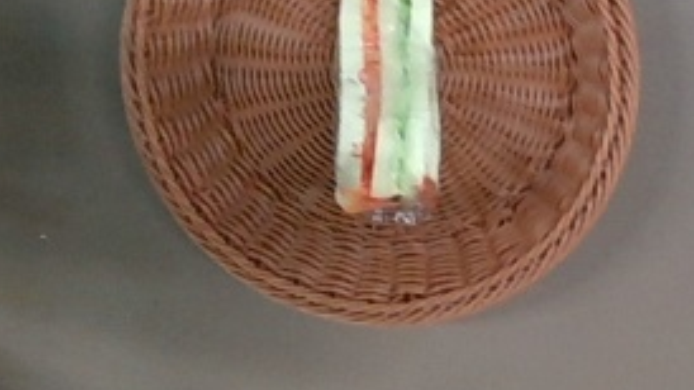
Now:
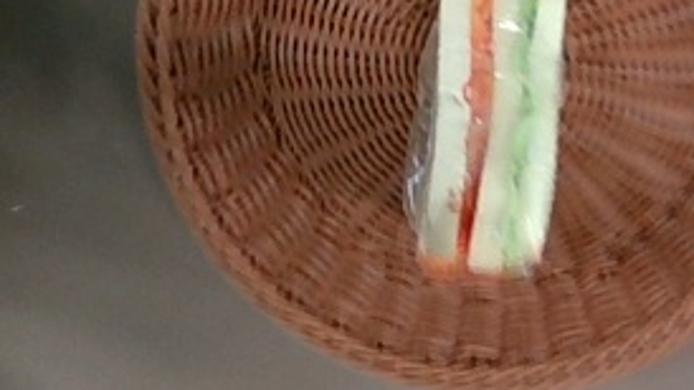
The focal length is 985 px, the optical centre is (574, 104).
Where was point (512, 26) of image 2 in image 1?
[393, 27]
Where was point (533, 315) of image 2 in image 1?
[451, 259]
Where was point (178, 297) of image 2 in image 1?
[176, 292]
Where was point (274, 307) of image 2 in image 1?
[247, 275]
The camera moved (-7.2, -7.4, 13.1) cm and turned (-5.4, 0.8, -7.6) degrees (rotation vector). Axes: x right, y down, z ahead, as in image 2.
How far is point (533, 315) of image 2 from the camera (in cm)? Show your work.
In image 1: (451, 259)
Lens distortion: small
Corrected for the turn = (451, 259) rotated by (5.4, -0.8, 7.6) degrees = (425, 147)
Shift in y = 147 - 315 = -168 px
Pixels from centre = 147 - 104 = 43 px
Depth = (focal length * move down - pixels from centre * move ahead) / shift = (985 * (-7.4) - 43 * 13.1) / (-168) = (-7289 - 563.3) / (-168) = -7852.3 / (-168) = 46.7 cm
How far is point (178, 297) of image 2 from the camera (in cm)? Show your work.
In image 1: (176, 292)
Lens distortion: small
Corrected for the turn = (176, 292) rotated by (5.4, -0.8, 7.6) degrees = (149, 144)
Shift in y = 144 - 297 = -153 px
Pixels from centre = 144 - 104 = 40 px
Depth = (focal length * move down - pixels from centre * move ahead) / shift = (985 * (-7.4) - 40 * 13.1) / (-153) = (-7289 - 524) / (-153) = -7813 / (-153) = 51.1 cm
